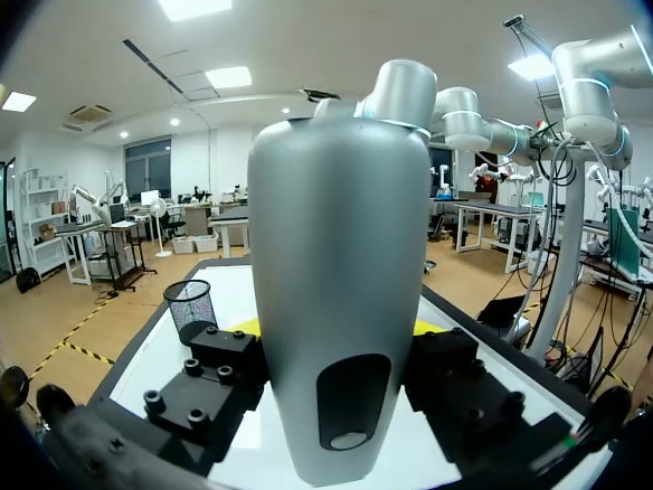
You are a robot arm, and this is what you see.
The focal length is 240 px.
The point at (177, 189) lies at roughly 4.79 m from the camera.
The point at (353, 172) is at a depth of 0.06 m.
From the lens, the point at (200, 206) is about 3.75 m away.
